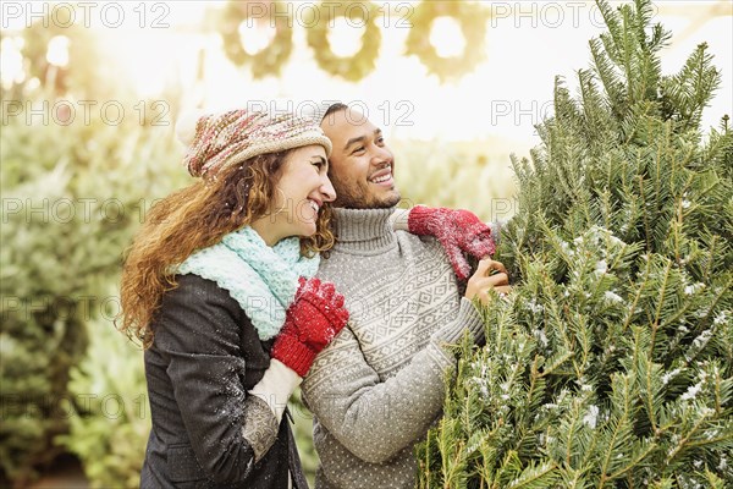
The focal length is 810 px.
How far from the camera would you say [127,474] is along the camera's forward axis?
4906 mm

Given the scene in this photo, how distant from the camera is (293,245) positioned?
2.44 m

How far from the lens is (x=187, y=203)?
2.45m

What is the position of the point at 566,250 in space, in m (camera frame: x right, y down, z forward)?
(0.41, 0.01, 1.67)

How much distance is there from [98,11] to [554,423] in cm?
515

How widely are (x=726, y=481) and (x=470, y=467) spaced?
19.1 inches

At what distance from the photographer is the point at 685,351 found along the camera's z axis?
154 cm

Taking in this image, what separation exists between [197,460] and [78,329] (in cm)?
369

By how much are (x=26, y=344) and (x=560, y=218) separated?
442 cm

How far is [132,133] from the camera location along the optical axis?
5996 millimetres

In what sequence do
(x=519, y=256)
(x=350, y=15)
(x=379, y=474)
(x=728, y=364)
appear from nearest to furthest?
1. (x=728, y=364)
2. (x=519, y=256)
3. (x=379, y=474)
4. (x=350, y=15)

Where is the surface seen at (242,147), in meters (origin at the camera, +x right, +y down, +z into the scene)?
(-0.37, -0.29, 2.41)

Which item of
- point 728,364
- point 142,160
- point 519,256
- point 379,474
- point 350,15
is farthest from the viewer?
point 142,160

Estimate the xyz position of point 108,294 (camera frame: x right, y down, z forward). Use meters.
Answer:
(-1.72, 0.33, 5.38)

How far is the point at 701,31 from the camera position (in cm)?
401

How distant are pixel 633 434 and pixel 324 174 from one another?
1.29 meters

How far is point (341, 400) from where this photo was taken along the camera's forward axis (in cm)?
218

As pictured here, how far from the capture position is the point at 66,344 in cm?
559

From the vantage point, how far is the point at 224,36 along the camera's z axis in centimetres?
509

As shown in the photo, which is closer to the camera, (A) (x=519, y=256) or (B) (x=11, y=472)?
(A) (x=519, y=256)

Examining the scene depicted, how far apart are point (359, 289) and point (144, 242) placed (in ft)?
2.16

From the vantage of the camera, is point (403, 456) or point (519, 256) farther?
point (403, 456)

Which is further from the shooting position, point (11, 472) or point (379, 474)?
point (11, 472)
